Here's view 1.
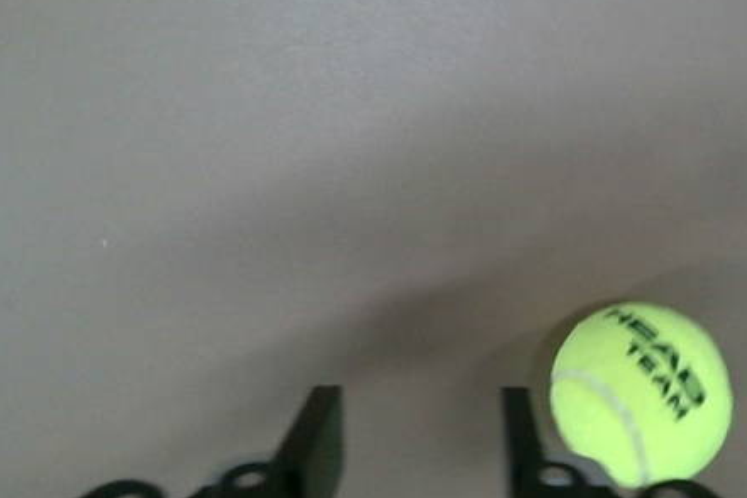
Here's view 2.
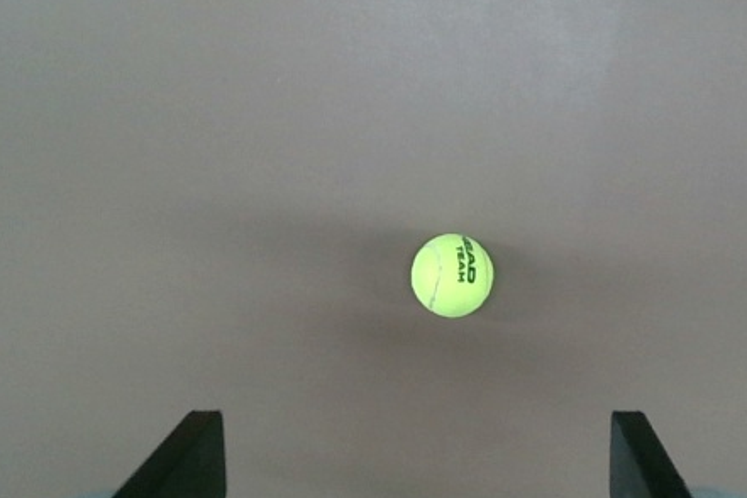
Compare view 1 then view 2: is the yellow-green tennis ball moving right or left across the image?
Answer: left
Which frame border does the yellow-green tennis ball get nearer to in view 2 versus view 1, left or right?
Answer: left
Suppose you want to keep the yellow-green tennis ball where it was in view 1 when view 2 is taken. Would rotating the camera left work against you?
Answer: no
